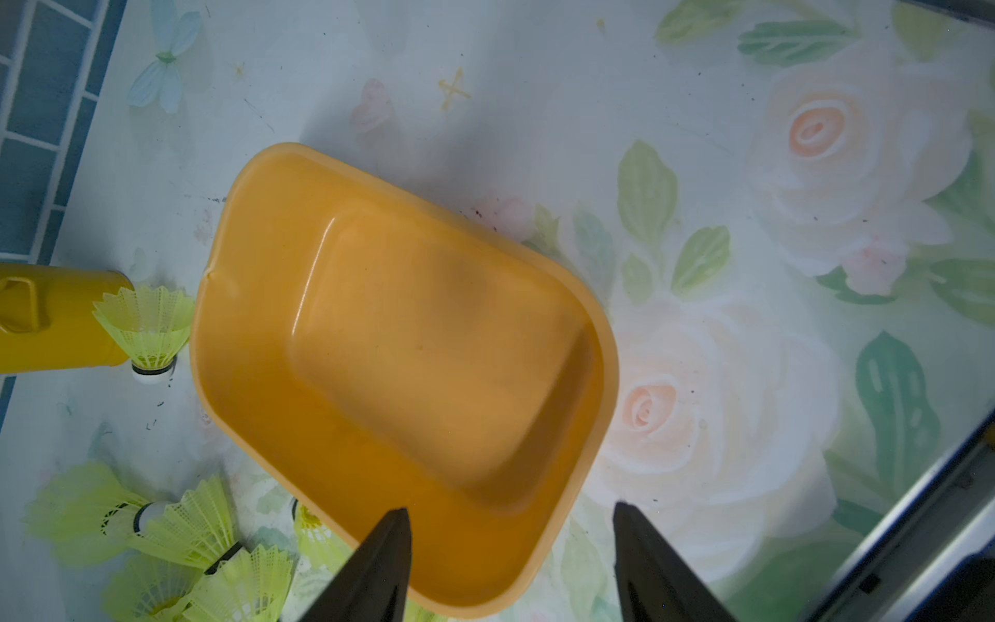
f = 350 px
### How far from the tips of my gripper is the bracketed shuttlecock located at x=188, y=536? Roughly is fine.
13 inches

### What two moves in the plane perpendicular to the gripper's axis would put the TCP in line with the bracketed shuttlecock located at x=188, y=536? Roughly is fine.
10 inches to the left, 7 inches down

